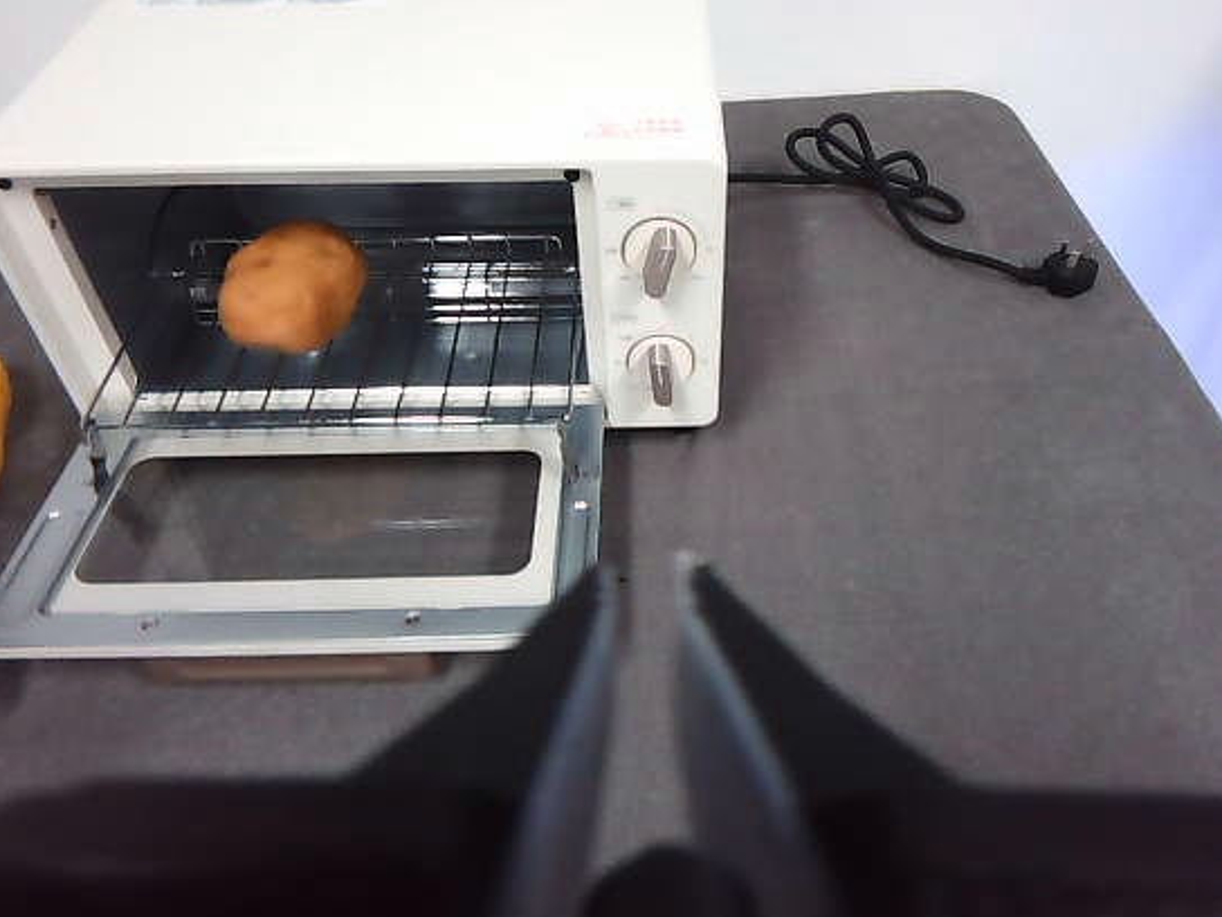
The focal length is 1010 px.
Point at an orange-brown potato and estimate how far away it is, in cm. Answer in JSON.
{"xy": [290, 286], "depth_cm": 51.2}
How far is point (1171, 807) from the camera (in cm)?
5.7
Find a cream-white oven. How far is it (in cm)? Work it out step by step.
Position in the image: (369, 68)
Edges: (33, 326), (723, 321)
Span in the image = √((723 − 33)² + (326 − 321)²) = 690 px
True span ≈ 35.6 cm
Depth = focal length × true span ÷ span in the image = 1010 × 35.6 ÷ 690 = 52.1 cm
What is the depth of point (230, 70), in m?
0.53
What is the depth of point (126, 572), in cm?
54.1
